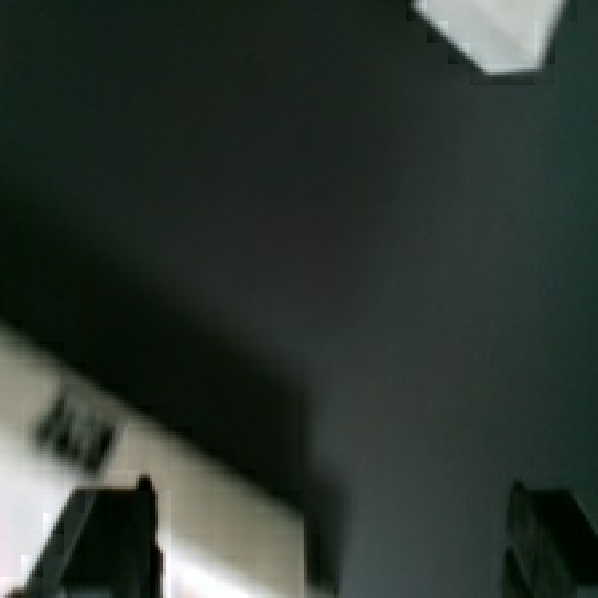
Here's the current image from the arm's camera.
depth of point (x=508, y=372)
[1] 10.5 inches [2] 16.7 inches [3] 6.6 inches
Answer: 3
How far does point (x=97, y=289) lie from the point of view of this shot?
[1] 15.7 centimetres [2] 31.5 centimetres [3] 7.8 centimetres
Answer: 1
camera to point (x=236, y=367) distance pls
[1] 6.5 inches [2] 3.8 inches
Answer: 1
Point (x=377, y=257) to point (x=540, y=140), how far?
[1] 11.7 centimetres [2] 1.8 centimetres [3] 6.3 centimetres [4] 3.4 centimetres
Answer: 3
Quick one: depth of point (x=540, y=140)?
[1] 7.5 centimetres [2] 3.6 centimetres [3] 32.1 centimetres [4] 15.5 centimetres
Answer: 4
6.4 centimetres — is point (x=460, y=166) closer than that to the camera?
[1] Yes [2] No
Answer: 2
